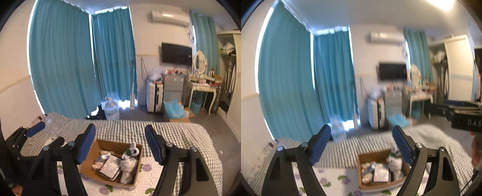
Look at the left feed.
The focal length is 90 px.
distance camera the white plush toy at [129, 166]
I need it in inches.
11.4 in

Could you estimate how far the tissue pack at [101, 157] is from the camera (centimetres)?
33.5 cm

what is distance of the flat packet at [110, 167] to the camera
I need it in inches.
12.6 in

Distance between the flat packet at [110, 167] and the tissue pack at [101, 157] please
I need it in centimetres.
6.2 cm

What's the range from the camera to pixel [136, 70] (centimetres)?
190.3 cm

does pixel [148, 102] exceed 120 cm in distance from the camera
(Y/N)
Y

